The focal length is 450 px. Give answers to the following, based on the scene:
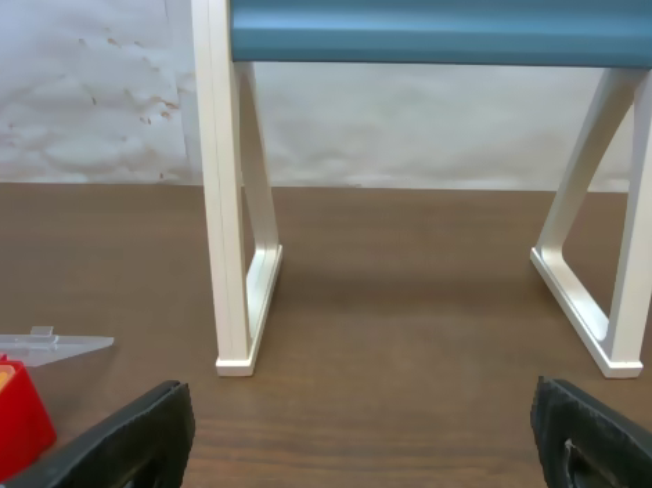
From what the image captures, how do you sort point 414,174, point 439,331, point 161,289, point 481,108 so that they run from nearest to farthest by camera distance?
point 439,331, point 161,289, point 481,108, point 414,174

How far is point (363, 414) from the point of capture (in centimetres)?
30.8

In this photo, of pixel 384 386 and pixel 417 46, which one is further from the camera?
pixel 384 386

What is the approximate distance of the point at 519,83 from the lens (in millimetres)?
558

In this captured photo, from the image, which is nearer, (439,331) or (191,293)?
(439,331)

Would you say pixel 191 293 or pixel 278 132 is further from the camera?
pixel 278 132

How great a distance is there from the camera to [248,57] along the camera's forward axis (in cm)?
28.3

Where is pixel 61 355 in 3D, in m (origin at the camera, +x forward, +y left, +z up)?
(0.367, 0.203, -0.087)

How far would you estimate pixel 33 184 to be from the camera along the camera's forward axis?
2.182 ft

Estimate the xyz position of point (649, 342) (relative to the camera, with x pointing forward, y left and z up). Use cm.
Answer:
(35.2, -26.8, -8.2)

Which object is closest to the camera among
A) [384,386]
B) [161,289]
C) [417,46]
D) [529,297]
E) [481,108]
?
[417,46]

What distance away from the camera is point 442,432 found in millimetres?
291

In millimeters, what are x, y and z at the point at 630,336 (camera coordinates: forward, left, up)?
(309, -221, -67)

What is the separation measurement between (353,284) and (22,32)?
1.683 feet

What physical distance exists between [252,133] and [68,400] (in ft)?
0.77

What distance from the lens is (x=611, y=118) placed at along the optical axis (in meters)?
0.33

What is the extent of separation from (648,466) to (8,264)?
560 millimetres

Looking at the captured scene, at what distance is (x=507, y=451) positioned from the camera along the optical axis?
276 millimetres

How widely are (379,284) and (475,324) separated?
9.9 centimetres

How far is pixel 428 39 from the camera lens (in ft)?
0.89

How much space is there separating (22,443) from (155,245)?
0.26m

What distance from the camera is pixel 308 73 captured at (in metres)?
0.58

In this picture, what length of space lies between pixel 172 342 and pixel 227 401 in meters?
0.08
